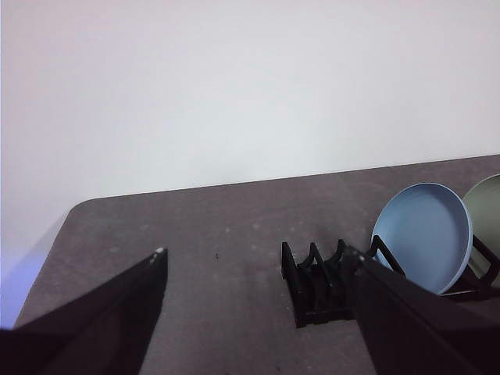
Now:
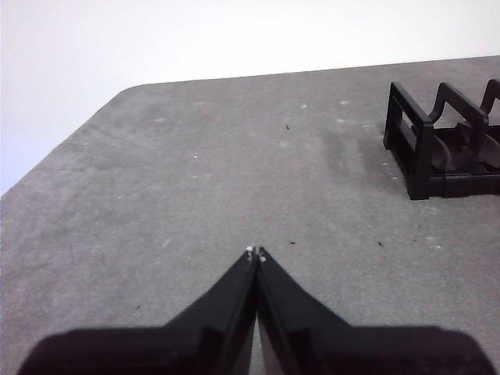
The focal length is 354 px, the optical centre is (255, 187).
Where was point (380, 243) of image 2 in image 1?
[278, 368]
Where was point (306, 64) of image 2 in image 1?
[227, 179]
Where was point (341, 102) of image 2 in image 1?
[253, 225]
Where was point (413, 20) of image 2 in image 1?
[301, 149]
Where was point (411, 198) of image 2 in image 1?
[296, 327]
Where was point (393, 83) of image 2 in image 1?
[283, 244]
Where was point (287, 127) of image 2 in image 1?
[217, 256]
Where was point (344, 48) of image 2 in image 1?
[254, 167]
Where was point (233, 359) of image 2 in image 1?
on the gripper
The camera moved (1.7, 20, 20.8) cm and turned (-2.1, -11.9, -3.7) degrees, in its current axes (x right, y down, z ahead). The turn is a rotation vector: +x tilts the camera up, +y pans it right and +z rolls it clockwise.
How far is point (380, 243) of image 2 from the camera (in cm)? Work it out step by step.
In image 1: (278, 368)
Lens distortion: small
Corrected for the turn = (278, 368) rotated by (2.1, 11.9, 3.7) degrees = (341, 361)
Disparity in y = 361 - 243 = 118 px
Pixels from centre = 361 - 187 = 174 px
Depth = (focal length · move down - pixels from centre · move ahead) / disparity = (354 · 20 - 174 · 20.8) / 118 = (7080 - 3619.2) / 118 = 3460.8 / 118 = 29.3 cm
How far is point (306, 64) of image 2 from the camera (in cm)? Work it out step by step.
In image 1: (227, 179)
Lens distortion: small
Corrected for the turn = (227, 179) rotated by (2.1, 11.9, 3.7) degrees = (302, 166)
Disparity in y = 166 - 64 = 102 px
Pixels from centre = 166 - 187 = -21 px
Depth = (focal length · move down - pixels from centre · move ahead) / disparity = (354 · 20 - (-21) · 20.8) / 102 = (7080 - (-436.8)) / 102 = 7516.8 / 102 = 73.7 cm
